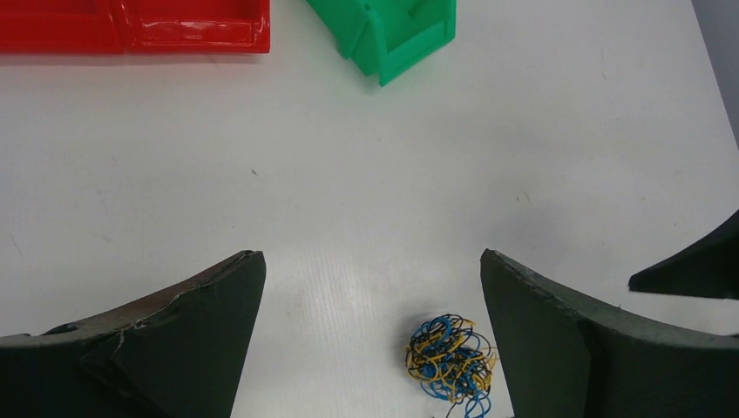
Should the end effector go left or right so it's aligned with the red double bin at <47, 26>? left
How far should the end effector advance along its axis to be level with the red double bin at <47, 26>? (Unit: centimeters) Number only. 20.4
